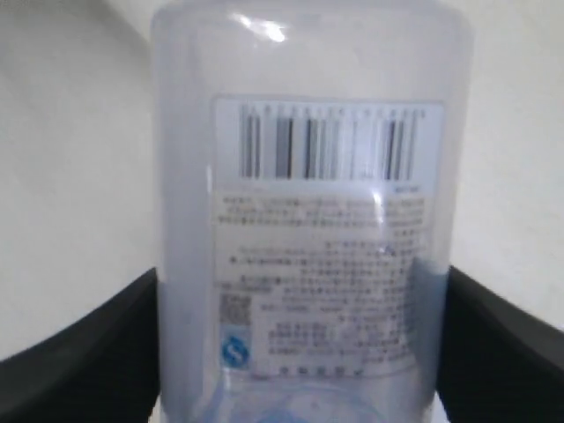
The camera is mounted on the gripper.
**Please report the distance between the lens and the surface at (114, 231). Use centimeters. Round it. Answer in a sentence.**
Seen from the camera, the surface at (114, 231) lies at a depth of 26cm.

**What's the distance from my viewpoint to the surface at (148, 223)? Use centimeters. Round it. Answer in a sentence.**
The z-distance from the camera to the surface at (148, 223) is 26cm.

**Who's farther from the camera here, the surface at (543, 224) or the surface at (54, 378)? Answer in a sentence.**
Of the surface at (543, 224) and the surface at (54, 378), the camera is farther from the surface at (543, 224).

